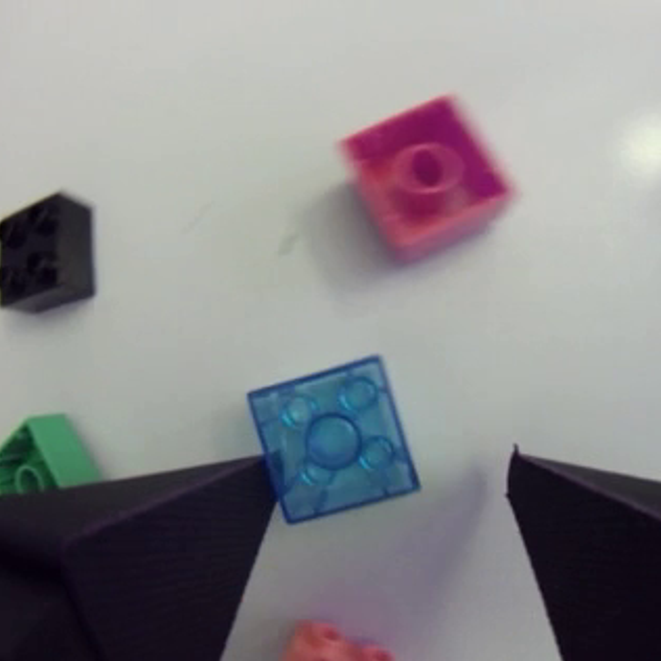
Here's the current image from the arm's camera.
Coming at the small green brick near column 42, row 461 from the same side as the translucent blue brick near column 325, row 415: is that the right or left in the camera image? right
Hooking the small green brick near column 42, row 461 and towing it rightward across the picture would take it which way, away from the centre or toward the centre? toward the centre
